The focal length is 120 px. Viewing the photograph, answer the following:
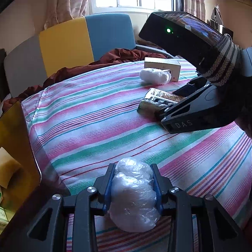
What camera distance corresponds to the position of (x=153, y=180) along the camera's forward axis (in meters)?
0.09

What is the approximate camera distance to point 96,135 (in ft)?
0.55

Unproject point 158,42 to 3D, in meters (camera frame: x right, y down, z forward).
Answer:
(0.023, -0.063, 0.071)

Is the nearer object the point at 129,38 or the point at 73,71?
the point at 73,71

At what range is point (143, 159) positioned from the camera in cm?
13.5

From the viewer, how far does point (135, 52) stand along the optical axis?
0.64 m

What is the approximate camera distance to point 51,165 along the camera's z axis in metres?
0.13

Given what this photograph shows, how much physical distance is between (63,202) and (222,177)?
0.17 metres

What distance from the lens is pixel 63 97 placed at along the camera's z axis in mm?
265

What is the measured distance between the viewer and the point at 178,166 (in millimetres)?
124

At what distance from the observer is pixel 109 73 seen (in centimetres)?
34.6

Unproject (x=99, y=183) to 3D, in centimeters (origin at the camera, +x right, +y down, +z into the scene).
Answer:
(-2.1, 4.4, 8.3)

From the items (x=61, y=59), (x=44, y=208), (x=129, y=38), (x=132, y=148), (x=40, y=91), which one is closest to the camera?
(x=44, y=208)

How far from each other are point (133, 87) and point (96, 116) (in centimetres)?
12.3

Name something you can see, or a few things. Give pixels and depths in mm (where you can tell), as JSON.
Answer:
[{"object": "striped cloth", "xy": [94, 120], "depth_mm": 193}, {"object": "open dark red box", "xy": [10, 147]}]

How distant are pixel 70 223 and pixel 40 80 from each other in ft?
3.16

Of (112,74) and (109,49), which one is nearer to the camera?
(112,74)

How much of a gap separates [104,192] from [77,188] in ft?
0.20
